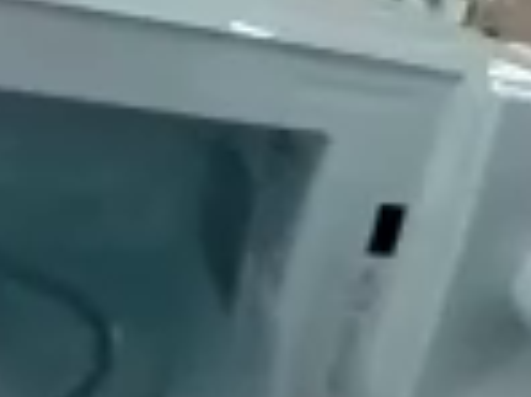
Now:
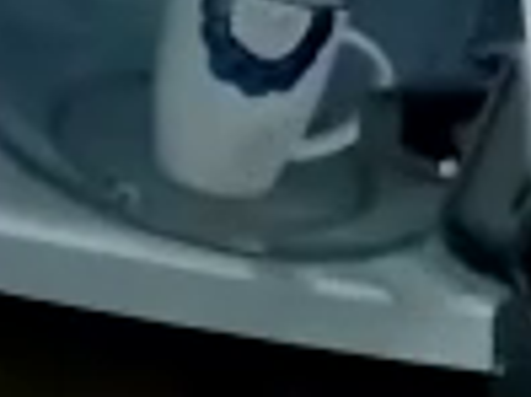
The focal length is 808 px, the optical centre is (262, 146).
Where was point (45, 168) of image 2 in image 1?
out of view
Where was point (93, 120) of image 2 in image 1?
out of view
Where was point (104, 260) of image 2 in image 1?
out of view
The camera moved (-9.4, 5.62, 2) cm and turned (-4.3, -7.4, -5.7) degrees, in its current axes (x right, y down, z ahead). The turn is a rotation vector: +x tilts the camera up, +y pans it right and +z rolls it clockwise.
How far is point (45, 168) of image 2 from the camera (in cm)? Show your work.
Match in image 1: out of view, so can't triangulate
Depth ≈ 32.5 cm
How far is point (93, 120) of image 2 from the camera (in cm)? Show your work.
Match in image 1: out of view, so can't triangulate
Depth ≈ 39.7 cm
